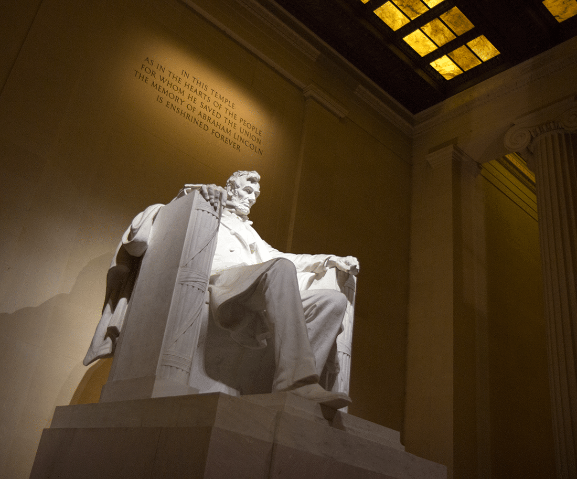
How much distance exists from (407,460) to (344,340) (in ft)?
3.71

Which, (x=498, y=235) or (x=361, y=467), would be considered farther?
(x=498, y=235)

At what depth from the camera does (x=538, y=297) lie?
963cm

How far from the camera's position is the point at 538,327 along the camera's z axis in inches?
367

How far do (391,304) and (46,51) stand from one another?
518 centimetres

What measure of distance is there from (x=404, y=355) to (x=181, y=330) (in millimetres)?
5230

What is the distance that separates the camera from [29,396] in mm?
4473

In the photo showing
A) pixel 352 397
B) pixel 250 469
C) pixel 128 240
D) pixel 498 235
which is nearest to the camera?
pixel 250 469

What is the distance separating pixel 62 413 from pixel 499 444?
604cm

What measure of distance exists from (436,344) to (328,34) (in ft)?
14.9

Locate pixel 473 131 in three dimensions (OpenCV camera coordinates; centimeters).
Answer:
(273, -158, 846)

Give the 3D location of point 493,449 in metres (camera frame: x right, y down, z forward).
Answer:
(2.64, 2.70, 7.40)

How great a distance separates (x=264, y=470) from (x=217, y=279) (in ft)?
4.81

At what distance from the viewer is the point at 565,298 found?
638 centimetres

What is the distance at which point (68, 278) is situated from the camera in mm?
4934

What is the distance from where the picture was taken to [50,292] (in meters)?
4.79

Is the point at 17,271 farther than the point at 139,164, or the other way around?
the point at 139,164

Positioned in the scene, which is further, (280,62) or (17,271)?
(280,62)

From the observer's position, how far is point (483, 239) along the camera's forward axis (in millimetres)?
8727

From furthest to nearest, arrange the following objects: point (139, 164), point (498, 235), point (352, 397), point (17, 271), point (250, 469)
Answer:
point (498, 235), point (352, 397), point (139, 164), point (17, 271), point (250, 469)

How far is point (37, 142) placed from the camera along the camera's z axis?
503 centimetres

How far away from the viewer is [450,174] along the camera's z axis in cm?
851

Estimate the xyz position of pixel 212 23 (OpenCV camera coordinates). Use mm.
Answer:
(-913, -2585, 6879)
